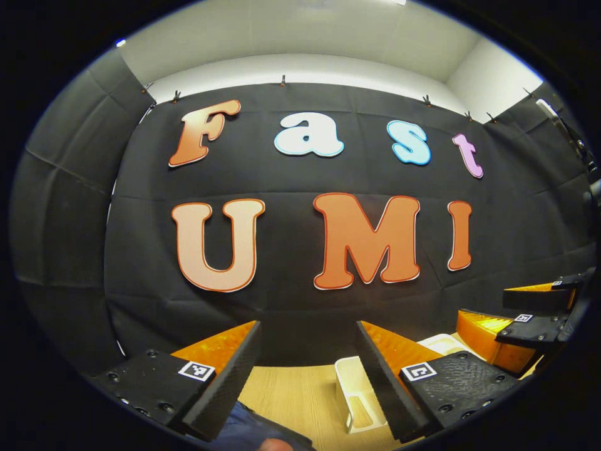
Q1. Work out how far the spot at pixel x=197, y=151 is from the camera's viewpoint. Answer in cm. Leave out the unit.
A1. 59.8

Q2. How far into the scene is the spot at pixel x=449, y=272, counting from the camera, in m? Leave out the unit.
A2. 0.558

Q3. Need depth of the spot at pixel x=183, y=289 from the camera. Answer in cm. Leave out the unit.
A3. 52.3

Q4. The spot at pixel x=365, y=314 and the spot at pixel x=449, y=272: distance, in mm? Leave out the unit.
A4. 362

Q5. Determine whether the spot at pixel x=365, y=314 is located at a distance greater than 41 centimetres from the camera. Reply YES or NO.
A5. YES

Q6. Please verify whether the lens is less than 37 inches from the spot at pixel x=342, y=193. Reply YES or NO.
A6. YES

